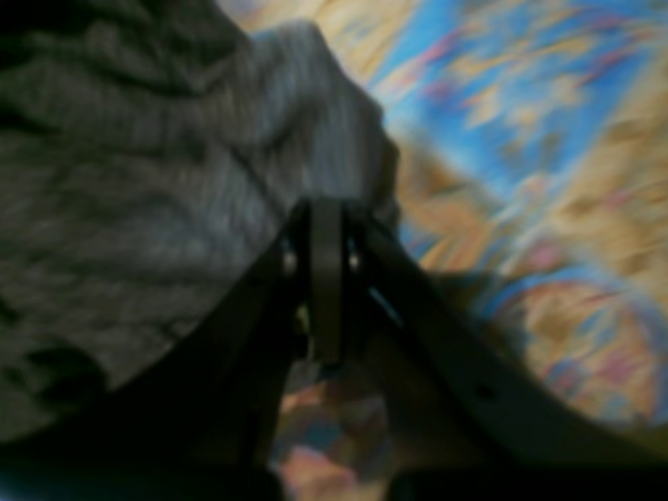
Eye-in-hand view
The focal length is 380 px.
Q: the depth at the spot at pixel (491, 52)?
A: 16 centimeters.
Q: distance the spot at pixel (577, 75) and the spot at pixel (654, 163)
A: 5 centimeters.
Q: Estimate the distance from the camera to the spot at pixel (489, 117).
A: 16 centimeters.
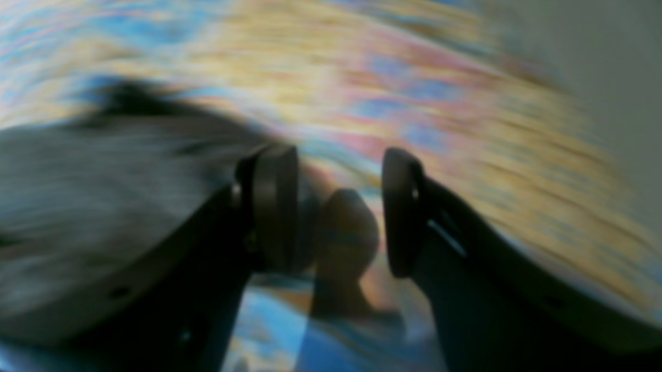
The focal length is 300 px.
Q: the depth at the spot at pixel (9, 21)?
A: 22 centimeters.
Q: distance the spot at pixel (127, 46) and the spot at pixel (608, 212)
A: 30 centimeters.
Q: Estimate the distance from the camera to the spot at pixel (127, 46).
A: 21 centimeters.
